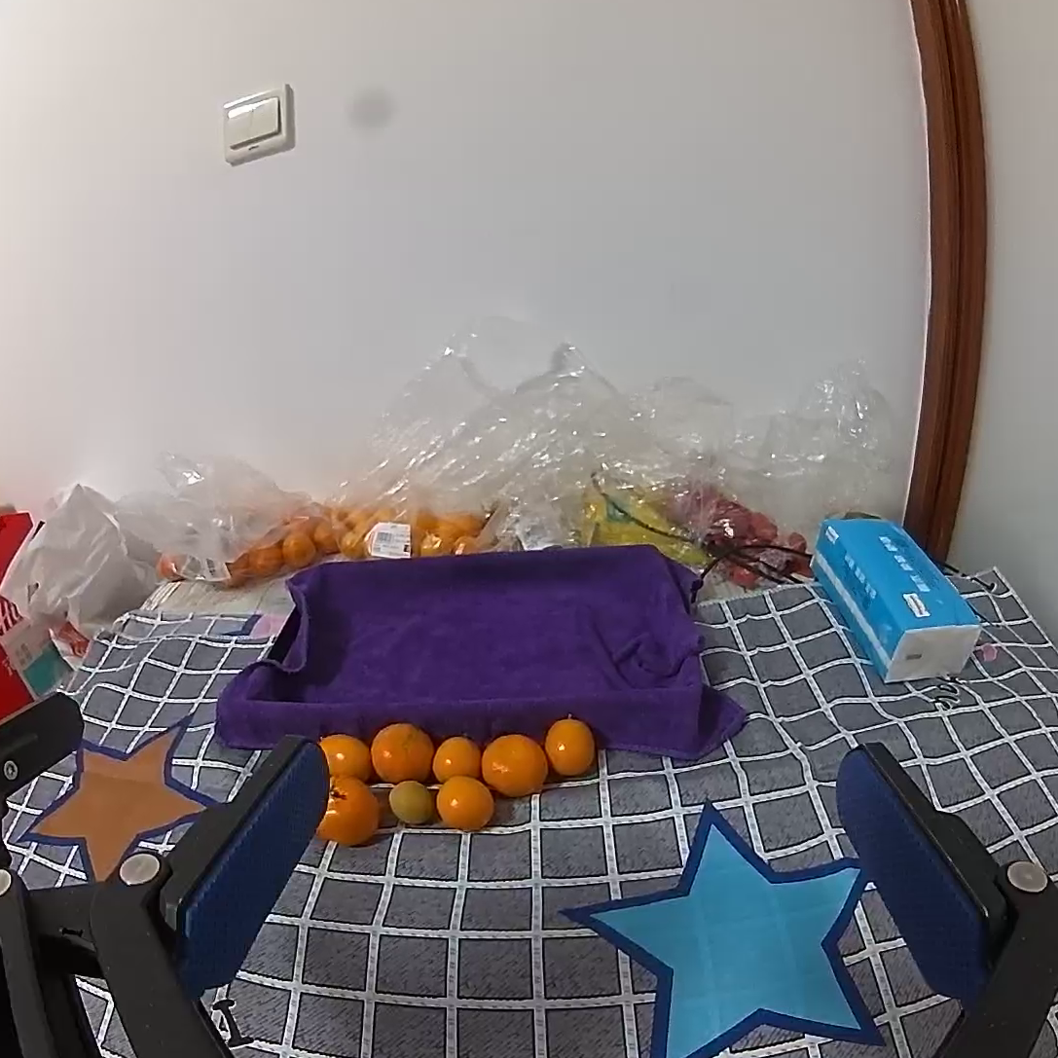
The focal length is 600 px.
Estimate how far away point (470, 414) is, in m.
0.606
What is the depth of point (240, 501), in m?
0.517
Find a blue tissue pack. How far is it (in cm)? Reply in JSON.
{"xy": [909, 618], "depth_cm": 39.9}
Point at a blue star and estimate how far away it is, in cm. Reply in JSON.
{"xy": [736, 944], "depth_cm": 25.8}
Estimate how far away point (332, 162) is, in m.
0.502
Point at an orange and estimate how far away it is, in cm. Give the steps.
Location: (514, 768)
Edges: (482, 766), (547, 766)
Apparent size = 547 − 482 = 65 px
True size ≈ 4.0 cm
Distance = focal length × true size ÷ apparent size = 600 × 4.0 ÷ 65 = 36.9 cm
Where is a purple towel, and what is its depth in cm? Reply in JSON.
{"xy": [482, 649], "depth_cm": 48.6}
